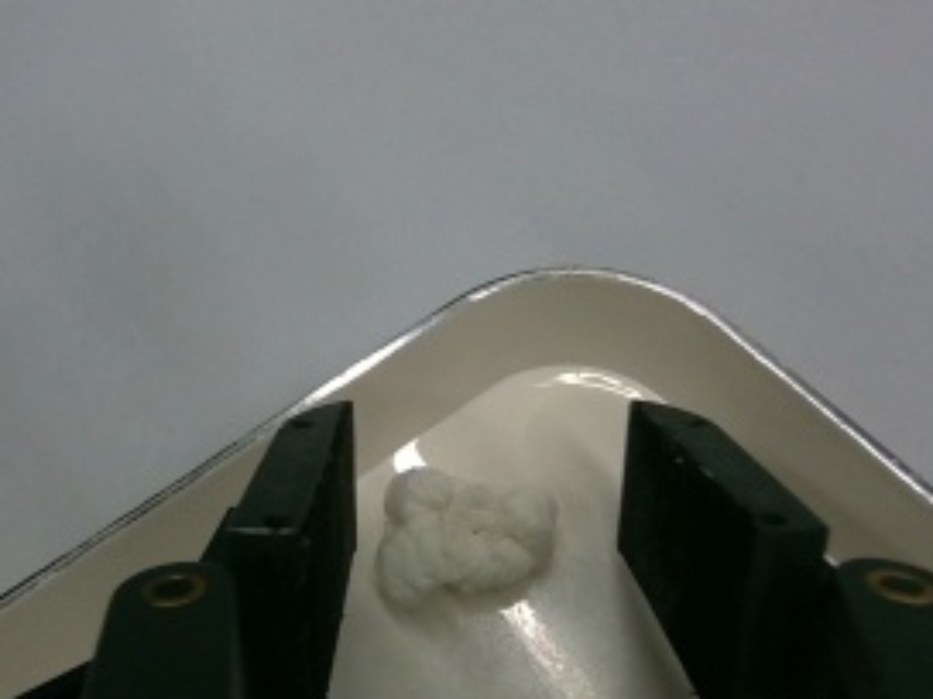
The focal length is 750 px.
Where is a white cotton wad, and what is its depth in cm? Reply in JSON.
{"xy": [468, 543], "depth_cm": 10.3}
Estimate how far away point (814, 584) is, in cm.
6.6
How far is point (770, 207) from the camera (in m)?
0.144
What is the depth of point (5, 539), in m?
0.126
